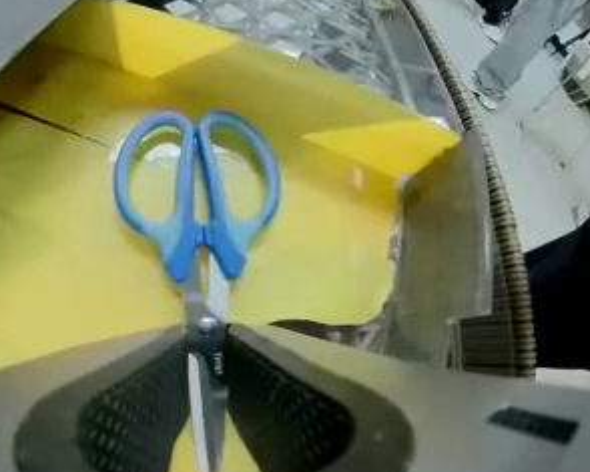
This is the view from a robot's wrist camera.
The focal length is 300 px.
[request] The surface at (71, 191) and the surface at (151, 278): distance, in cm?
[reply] 5.3 centimeters
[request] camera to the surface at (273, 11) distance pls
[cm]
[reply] 21.1 centimeters
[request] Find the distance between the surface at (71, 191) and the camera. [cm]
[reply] 10.7 centimeters
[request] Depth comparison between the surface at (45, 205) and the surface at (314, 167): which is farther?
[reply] The surface at (314, 167)
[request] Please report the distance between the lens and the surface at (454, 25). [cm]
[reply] 174.5 centimeters
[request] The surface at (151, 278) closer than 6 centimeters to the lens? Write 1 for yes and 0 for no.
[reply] 0
